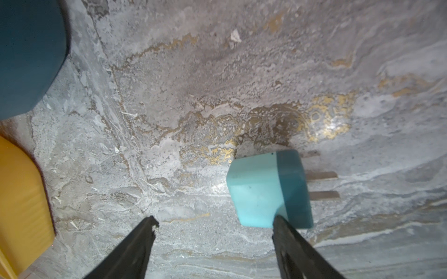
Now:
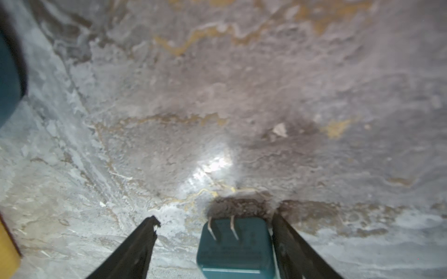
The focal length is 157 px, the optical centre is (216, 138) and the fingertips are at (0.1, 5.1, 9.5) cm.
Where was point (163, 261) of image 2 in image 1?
[166, 212]
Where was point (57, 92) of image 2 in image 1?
[88, 45]
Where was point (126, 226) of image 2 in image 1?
[135, 172]
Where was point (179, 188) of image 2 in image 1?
[172, 116]
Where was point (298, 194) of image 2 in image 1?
[262, 99]
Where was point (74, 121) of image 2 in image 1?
[98, 68]
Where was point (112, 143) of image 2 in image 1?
[122, 81]
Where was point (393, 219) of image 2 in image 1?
[350, 109]
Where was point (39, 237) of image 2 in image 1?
[70, 203]
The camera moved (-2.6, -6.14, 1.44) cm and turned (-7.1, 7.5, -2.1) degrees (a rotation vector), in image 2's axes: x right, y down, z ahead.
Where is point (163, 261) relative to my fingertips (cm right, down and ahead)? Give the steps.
In image 1: (166, 212)
Lens distortion: small
Without the rotation = (166, 212) rotated by (7.1, -7.5, 2.1) degrees = (143, 190)
Shift in y = 190 - 261 = -71 px
Pixels from centre = 190 - 138 = 52 px
Depth = (focal length * move down - pixels from centre * move ahead) / shift = (157 * (-6.14) - 52 * 1.44) / (-71) = (-963.98 - 74.88) / (-71) = -1038.86 / (-71) = 14.6 cm
Right of the camera ≈ -5.0 cm
Down from the camera ≈ 10.7 cm
From the fingertips = (right, down, depth) - fingertips = (-5.0, 10.7, 14.6) - (0.1, 5.1, 9.5) = (-5.1, 5.6, 5.1) cm
Between the fingers? no
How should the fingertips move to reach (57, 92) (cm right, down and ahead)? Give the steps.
In image 1: (88, 45)
Lens distortion: small
Without the rotation = (88, 45) rotated by (7.1, -7.5, 2.1) degrees = (38, -6)
Shift in y = -6 - 92 = -98 px
Pixels from centre = -6 - 138 = -144 px
Depth = (focal length * move down - pixels from centre * move ahead) / shift = (157 * (-6.14) - (-144) * 1.44) / (-98) = (-963.98 - (-207.36)) / (-98) = -756.62 / (-98) = 7.7 cm
Right of the camera ≈ -7.8 cm
Down from the camera ≈ -2.1 cm
From the fingertips = (right, down, depth) - fingertips = (-7.8, -2.1, 7.7) - (0.1, 5.1, 9.5) = (-7.9, -7.2, -1.8) cm
Between the fingers? no
